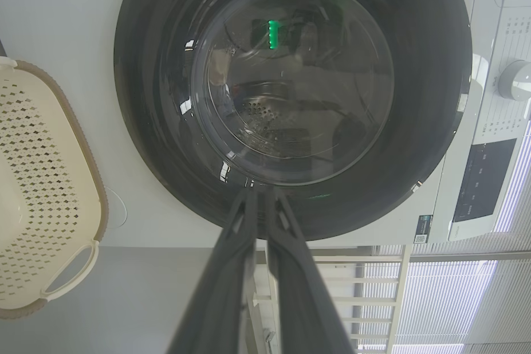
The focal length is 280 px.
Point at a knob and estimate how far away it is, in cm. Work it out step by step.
Pixel: (522, 77)
Edges: (516, 99), (525, 60)
Span in pixels = √((525 − 516)² + (99 − 60)²) = 40 px
Physical span ≈ 5.3 cm
Depth = focal length × physical span / span in pixels = 280 × 5.3 / 40 = 37.1 cm
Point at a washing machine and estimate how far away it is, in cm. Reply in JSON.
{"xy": [305, 68], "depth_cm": 40.1}
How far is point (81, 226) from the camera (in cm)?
46.0
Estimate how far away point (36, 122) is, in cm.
40.7
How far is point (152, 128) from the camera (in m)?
0.41
